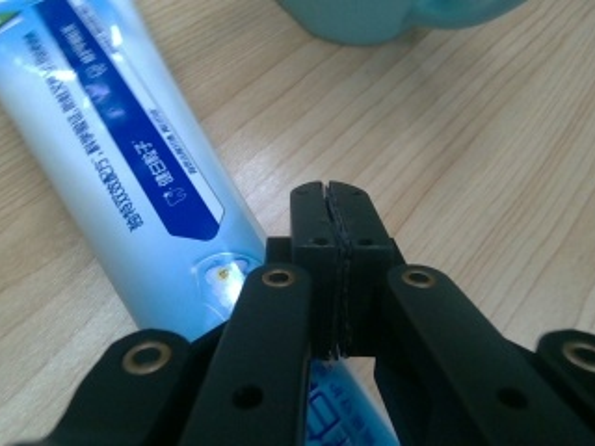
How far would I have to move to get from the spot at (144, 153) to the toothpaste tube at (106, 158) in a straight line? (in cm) The direct distance between the spot at (144, 153) and the toothpaste tube at (106, 158) works out to 0.9 centimetres.
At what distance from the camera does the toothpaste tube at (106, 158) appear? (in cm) The toothpaste tube at (106, 158) is at a depth of 10.2 centimetres.
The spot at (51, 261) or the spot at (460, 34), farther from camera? Of the two, the spot at (51, 261) and the spot at (460, 34), the farther is the spot at (460, 34).
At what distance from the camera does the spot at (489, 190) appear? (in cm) The z-distance from the camera to the spot at (489, 190) is 15.0 centimetres.
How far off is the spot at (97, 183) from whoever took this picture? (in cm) The distance from the camera to the spot at (97, 183) is 10.2 centimetres.
